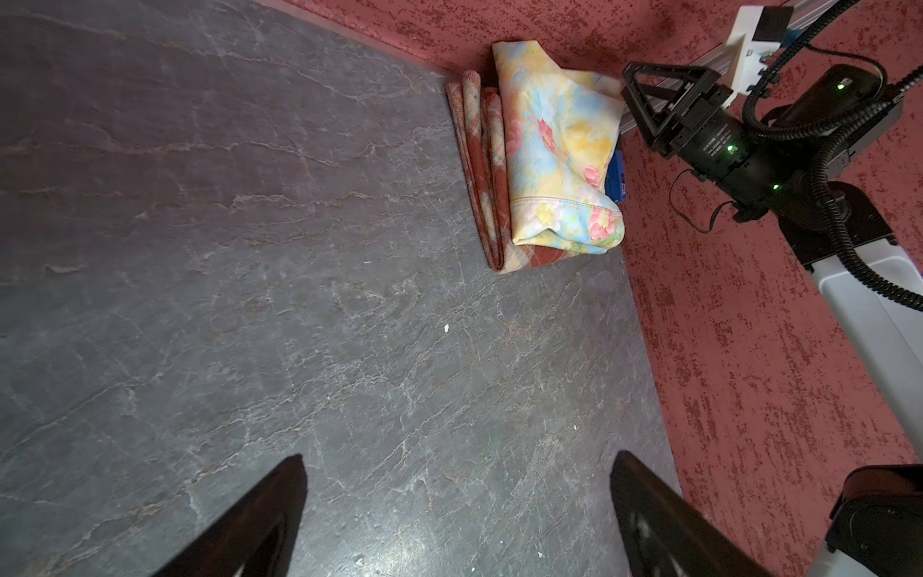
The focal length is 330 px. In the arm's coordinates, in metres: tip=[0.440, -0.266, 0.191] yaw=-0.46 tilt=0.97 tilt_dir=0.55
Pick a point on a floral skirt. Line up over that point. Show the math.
Floral skirt: at (554, 150)
Going straight down, the gripper lands at: (296, 430)
Error right in the image ≈ 0.229 m
Error up in the image ≈ 0.283 m
Image right, in the arm's axes = (cos(yaw), sin(yaw)) = (cos(-0.46), sin(-0.46)) = (0.896, -0.444)
Image up, in the arm's axes = (-sin(yaw), cos(yaw)) = (0.444, 0.896)
Move = error right · image right + error up · image up = 0.229 · (0.896, -0.444) + 0.283 · (0.444, 0.896) = (0.331, 0.152) m
New position = tip + move = (0.440, -0.266) + (0.331, 0.152) = (0.771, -0.114) m
Distance to move = √(0.331² + 0.152²) = 0.364 m
Lined up to begin with (within 0.02 m)? 0.364 ≥ 0.02, so no
